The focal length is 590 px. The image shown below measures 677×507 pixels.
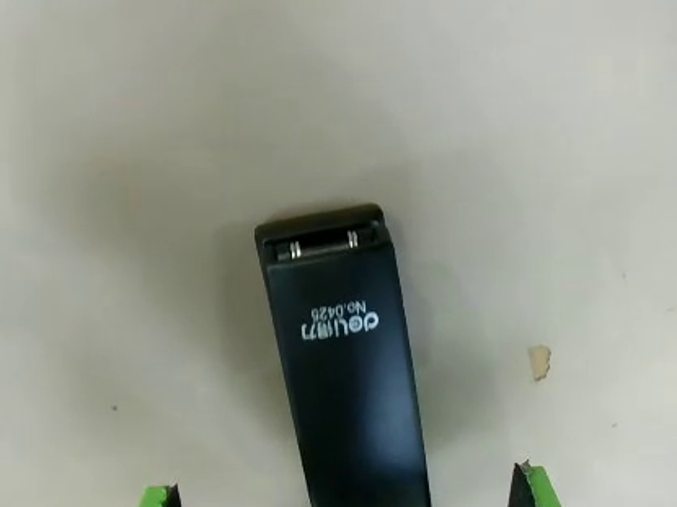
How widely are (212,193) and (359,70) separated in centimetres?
4.8

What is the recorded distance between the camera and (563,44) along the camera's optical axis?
5.54 inches

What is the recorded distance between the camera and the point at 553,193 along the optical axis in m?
0.154

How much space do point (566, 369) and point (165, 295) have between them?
0.400 feet

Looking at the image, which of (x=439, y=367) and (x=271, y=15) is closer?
(x=271, y=15)

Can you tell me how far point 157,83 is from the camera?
0.138 meters

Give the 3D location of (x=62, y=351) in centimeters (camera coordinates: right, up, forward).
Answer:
(-8.1, -2.8, 16.0)

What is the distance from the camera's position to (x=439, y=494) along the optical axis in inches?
7.32

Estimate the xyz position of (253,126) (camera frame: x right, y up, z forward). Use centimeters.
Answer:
(-2.1, 3.2, 14.4)

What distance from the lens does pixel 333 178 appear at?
0.149m

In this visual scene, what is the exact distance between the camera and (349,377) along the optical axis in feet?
0.395

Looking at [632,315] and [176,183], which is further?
[632,315]

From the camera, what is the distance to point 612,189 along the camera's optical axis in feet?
0.506

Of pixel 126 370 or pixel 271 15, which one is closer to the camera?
pixel 271 15

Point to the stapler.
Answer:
(348,437)

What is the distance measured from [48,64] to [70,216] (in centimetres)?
4.1

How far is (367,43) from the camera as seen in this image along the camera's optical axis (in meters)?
0.139

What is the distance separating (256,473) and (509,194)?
115 millimetres
